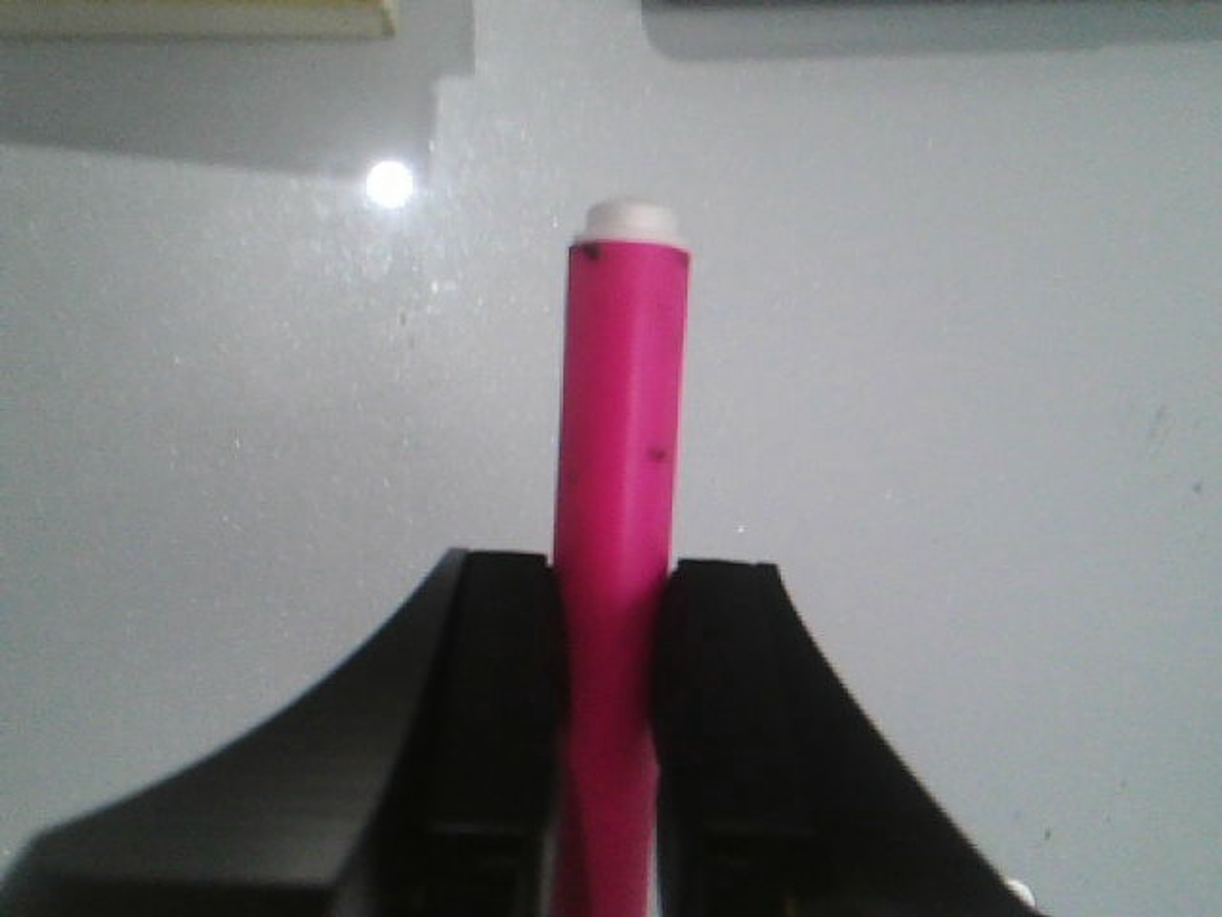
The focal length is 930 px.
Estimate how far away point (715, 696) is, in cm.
8.8
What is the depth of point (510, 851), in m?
0.073
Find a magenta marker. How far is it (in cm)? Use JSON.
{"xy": [625, 319], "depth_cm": 10.8}
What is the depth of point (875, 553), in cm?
22.1
